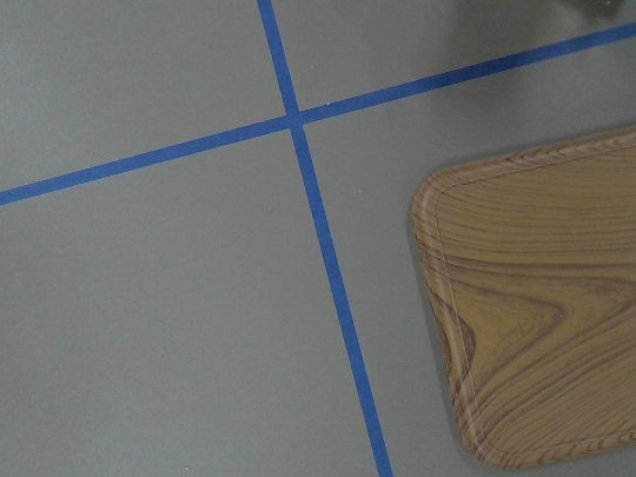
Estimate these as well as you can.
I'd like the distance from the camera to the point at 230,39. Measure in cm. No need to be exact. Answer in JSON.
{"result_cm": 41}
Camera distance of the point at 304,77 (cm)? No need to be exact. Answer in JSON.
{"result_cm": 40}
depth of the point at 483,68
Measure in cm. No need to be exact. Answer in JSON.
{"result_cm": 40}
